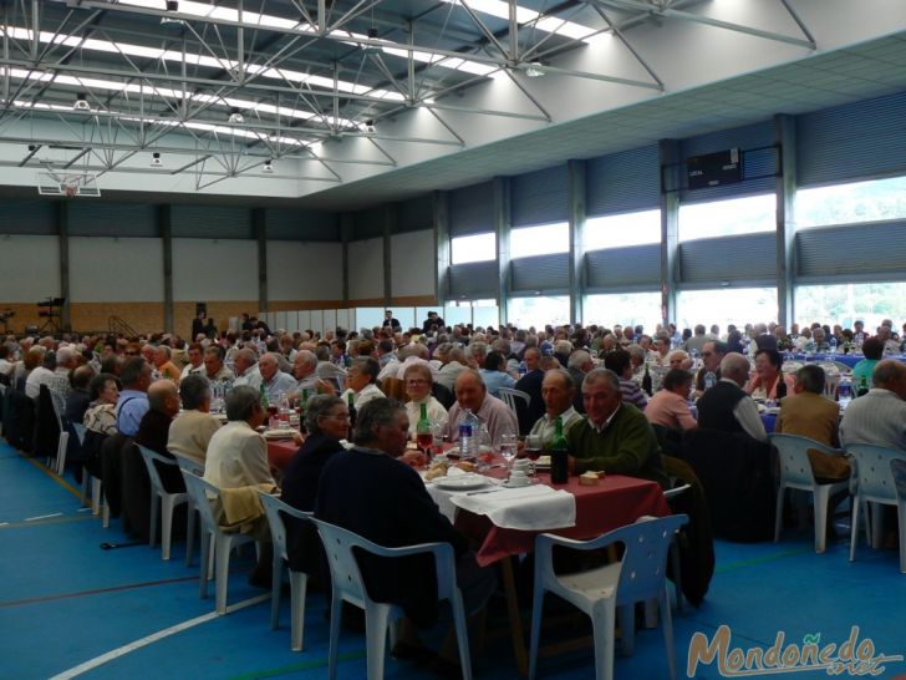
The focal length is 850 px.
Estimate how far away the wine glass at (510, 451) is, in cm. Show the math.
Edge pixels: (508, 435), (507, 468)
Real size ≈ 17.7 cm
Size in the image = √((508 - 507)² + (468 - 435)²) = 33 px
Distance = focal length × real size / size in the image = 850 × 17.7 / 33 = 455.9 cm
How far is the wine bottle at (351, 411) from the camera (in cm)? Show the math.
Edge pixels: (348, 392), (353, 425)
Real size ≈ 24.5 cm
Size in the image = √((353 - 348)² + (425 - 392)²) = 33 px
Distance = focal length × real size / size in the image = 850 × 24.5 / 33 = 631.1 cm
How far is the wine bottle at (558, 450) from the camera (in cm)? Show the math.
Edge pixels: (559, 416), (559, 484)
Real size ≈ 31.1 cm
Size in the image = 484 - 416 = 68 px
Distance = focal length × real size / size in the image = 850 × 31.1 / 68 = 388.8 cm
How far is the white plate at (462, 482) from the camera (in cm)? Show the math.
Edge pixels: (434, 485), (488, 480)
Real size ≈ 24.8 cm
Size in the image = √((488 - 434)² + (485 - 480)²) = 54 px
Distance = focal length × real size / size in the image = 850 × 24.8 / 54 = 390.4 cm
